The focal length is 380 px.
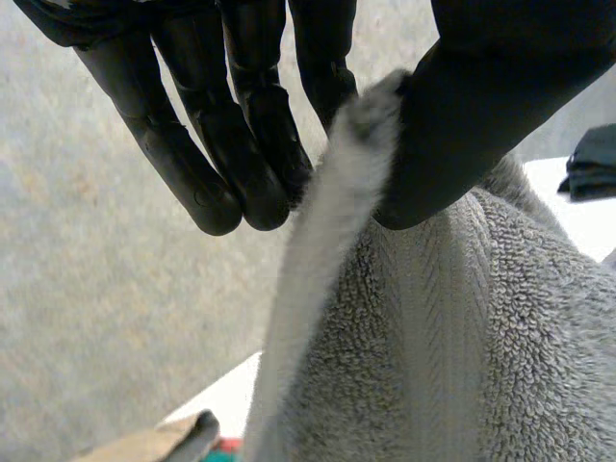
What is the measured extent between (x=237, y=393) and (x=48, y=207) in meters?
0.417

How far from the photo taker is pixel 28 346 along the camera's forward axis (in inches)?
22.79

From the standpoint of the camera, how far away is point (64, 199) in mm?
578

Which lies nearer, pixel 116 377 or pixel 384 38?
pixel 116 377

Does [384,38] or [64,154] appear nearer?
[64,154]

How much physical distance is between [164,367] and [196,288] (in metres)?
0.149

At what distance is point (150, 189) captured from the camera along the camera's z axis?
0.627 meters

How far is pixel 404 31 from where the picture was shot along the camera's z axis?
801mm

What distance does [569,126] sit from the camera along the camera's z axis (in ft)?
3.365

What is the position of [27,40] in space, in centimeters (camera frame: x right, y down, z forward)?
(-40.7, -28.0, 54.3)

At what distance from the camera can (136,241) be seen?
2.049 feet

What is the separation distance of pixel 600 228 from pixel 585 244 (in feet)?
0.141

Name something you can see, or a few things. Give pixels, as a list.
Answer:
- towel [433, 347]

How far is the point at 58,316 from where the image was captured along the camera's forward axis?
59.0 centimetres

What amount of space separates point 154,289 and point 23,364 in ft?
0.713

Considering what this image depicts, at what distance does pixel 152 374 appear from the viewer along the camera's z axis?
65.4 cm

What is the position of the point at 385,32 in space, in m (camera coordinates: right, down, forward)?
(0.160, -0.422, 0.784)
